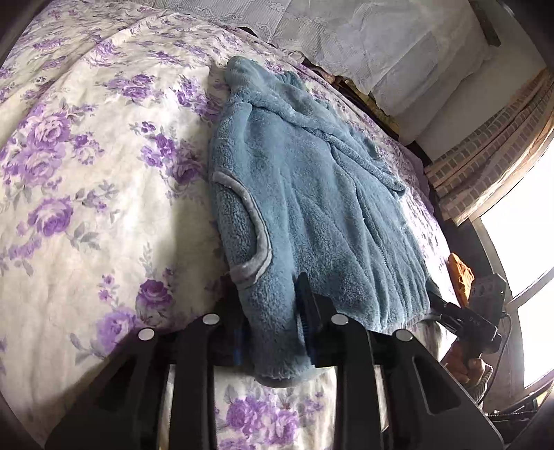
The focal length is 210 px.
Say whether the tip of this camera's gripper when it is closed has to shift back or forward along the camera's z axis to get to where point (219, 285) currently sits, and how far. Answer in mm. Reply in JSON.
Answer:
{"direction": "back", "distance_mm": 31}

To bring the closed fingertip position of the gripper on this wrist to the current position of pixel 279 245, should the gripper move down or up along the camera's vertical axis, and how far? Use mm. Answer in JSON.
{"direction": "up", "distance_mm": 25}

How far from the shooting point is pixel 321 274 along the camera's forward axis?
0.127 metres

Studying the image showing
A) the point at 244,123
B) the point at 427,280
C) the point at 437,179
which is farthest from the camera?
the point at 437,179

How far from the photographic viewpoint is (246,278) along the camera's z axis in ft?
0.296

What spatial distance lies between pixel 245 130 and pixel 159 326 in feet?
0.478

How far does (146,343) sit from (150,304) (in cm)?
1.8

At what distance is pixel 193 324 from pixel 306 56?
2.892ft

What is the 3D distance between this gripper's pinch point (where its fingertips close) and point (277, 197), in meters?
0.053

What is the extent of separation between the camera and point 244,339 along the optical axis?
0.076 metres

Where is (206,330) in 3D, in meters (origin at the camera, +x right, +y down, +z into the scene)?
(-0.025, 0.038, 0.070)

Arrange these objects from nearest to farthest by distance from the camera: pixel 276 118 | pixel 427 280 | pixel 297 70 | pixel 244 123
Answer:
pixel 244 123 → pixel 276 118 → pixel 427 280 → pixel 297 70

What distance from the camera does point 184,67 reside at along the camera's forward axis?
0.555 feet

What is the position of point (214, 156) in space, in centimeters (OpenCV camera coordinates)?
(-3.6, -4.3, 12.1)

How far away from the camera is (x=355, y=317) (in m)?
0.112

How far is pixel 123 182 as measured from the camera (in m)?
0.081

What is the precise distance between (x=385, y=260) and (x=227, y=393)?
6.50 inches

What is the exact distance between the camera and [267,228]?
4.23 inches

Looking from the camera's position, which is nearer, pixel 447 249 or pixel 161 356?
pixel 161 356

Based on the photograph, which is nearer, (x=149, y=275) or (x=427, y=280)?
(x=149, y=275)

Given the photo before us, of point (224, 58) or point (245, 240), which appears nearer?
point (245, 240)

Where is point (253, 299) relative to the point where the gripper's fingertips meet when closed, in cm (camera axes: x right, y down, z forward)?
(-0.8, -0.4, -4.5)

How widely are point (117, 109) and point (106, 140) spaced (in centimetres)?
3.1

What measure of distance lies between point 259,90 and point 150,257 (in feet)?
0.663

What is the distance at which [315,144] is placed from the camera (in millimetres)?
232

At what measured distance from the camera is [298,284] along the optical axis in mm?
104

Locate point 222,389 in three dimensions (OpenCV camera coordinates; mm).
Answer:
(-22, 69, 69)
